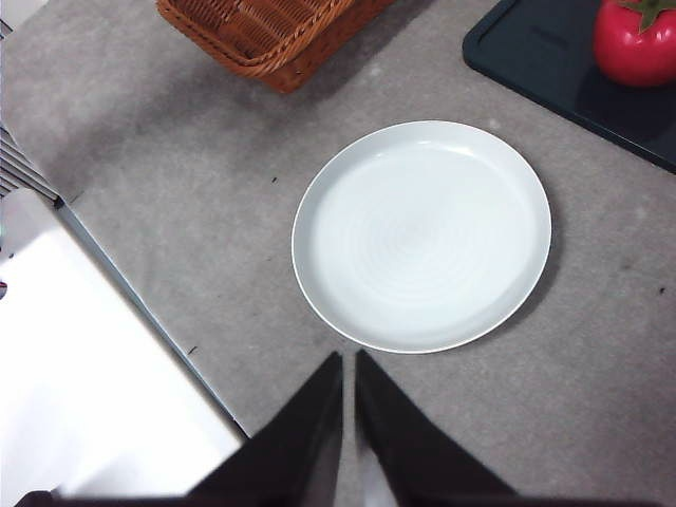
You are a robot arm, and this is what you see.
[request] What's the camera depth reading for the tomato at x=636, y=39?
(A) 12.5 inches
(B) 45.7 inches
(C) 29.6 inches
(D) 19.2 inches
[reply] A
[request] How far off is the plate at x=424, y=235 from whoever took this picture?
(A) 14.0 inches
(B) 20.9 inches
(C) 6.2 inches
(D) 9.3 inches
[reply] A
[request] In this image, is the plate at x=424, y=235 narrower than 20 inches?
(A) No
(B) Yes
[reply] B
